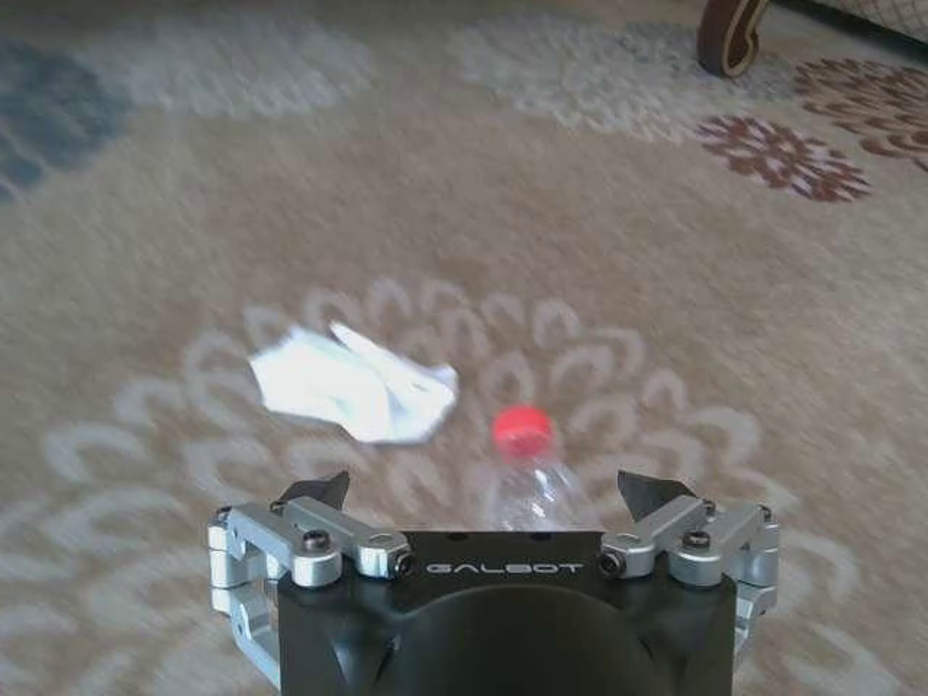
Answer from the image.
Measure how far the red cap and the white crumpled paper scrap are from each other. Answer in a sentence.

The direct distance between the red cap and the white crumpled paper scrap works out to 4.0 in.

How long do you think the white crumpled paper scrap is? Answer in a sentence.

Tip to tip, the white crumpled paper scrap measures about 4.9 in.

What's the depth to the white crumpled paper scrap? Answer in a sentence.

The scene depth at the white crumpled paper scrap is 13.2 in.

